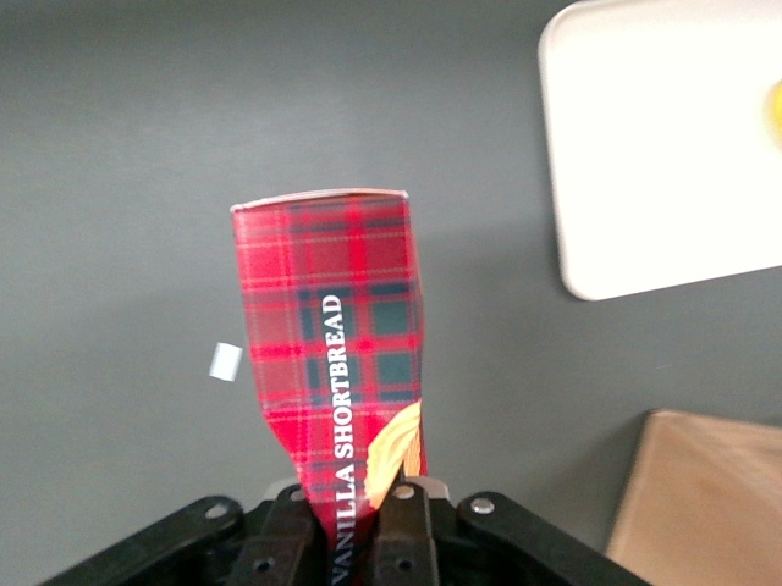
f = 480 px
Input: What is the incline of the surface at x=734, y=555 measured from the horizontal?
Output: 86°
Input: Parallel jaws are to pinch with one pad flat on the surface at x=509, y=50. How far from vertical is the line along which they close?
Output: 0°
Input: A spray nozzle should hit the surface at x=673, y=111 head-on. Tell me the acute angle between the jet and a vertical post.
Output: 1°
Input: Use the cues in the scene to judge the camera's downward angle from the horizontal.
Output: 78°
